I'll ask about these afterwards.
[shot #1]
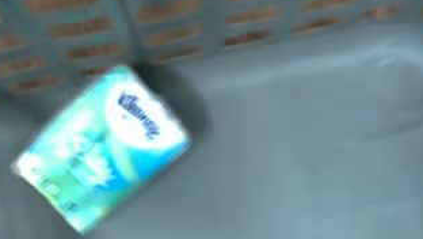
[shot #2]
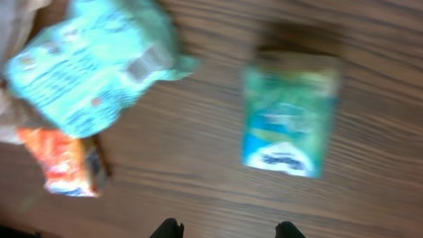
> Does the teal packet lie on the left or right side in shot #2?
right
